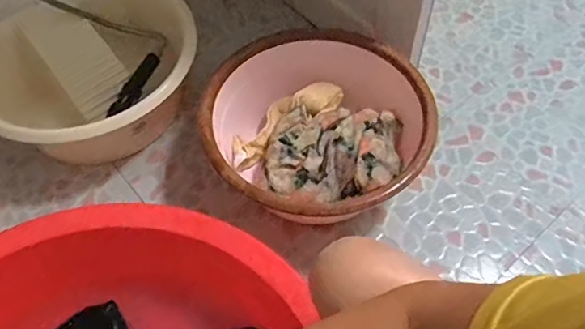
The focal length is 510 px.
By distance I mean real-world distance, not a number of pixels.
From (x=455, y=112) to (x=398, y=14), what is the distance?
0.246 m

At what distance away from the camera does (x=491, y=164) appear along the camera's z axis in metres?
1.018

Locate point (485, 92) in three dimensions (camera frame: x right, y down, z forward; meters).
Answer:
(0.429, -0.160, 1.125)

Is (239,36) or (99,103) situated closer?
(99,103)

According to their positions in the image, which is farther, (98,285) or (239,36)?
(239,36)

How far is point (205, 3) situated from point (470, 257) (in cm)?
81.4

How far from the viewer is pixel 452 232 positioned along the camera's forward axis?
932 millimetres

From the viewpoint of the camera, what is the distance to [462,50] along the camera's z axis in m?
1.199

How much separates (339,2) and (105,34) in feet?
1.722

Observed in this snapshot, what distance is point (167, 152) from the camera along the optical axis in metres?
1.008

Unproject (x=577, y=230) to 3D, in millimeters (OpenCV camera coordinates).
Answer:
(529, 122, 937)

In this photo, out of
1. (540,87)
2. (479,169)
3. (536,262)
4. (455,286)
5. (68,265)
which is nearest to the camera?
(455,286)

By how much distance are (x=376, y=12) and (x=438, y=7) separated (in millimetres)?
215

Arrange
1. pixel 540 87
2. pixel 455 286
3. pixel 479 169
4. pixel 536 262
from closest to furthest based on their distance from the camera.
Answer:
pixel 455 286
pixel 536 262
pixel 479 169
pixel 540 87

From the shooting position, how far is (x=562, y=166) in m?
1.016

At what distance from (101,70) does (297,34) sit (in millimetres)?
410

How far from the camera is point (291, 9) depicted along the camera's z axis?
1.259 meters

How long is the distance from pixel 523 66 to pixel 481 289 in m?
0.971

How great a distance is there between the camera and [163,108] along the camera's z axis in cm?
102.3

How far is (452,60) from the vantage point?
1.185 m

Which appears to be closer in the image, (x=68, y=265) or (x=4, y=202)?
(x=68, y=265)

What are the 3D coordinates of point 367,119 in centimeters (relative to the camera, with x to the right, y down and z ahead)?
(14.5, -8.7, 97.6)

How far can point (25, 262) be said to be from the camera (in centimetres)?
77.5
